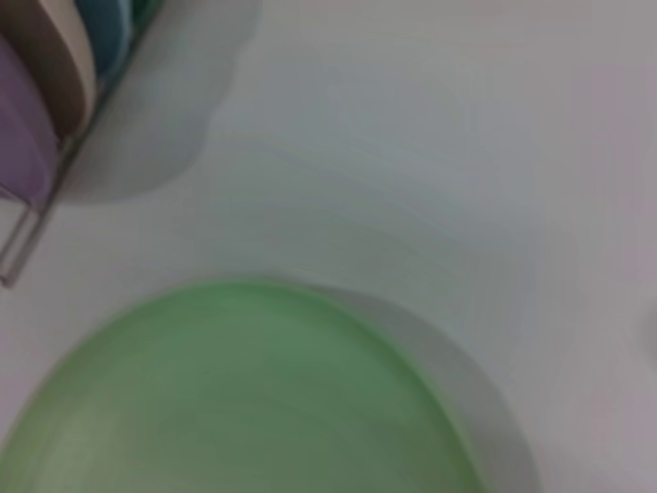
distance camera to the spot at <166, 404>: 10.8 inches
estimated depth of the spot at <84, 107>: 11.2 inches
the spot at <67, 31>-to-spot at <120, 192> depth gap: 2.7 inches
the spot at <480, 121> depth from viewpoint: 11.5 inches
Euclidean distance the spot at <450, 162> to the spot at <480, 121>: 1.0 inches
